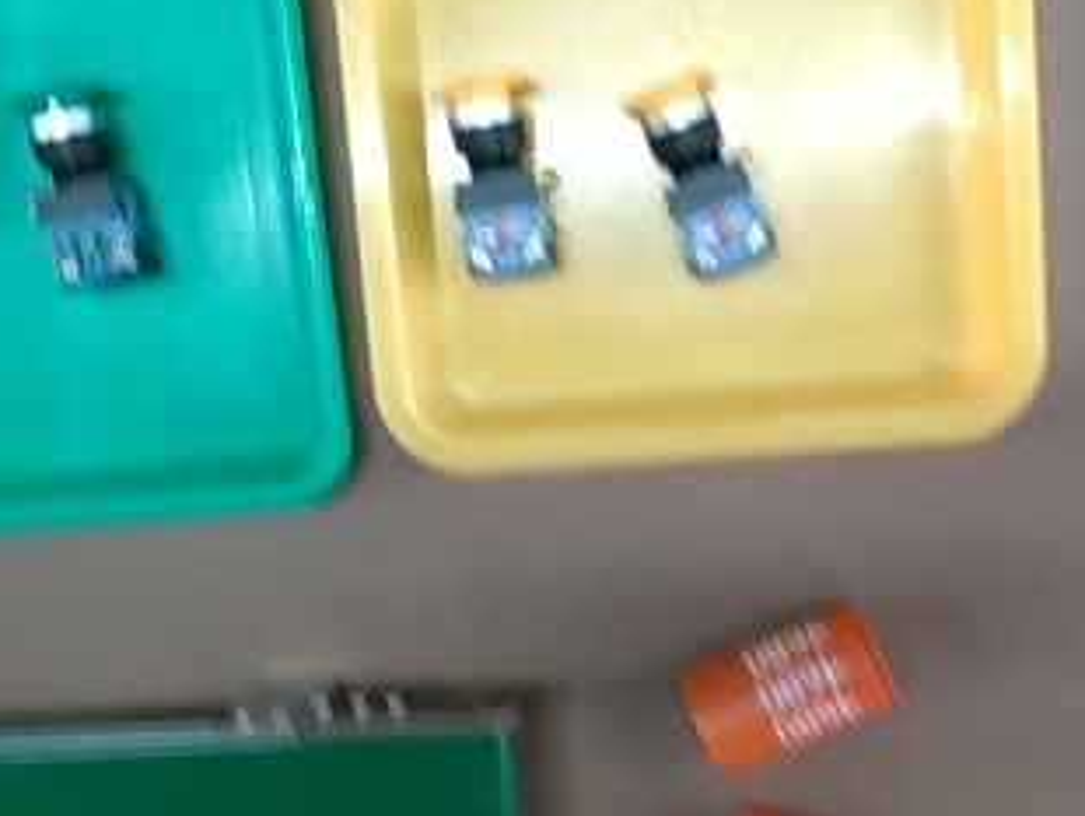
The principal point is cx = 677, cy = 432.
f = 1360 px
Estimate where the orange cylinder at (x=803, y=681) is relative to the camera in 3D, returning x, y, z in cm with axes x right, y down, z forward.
(5.0, 9.9, 54.3)
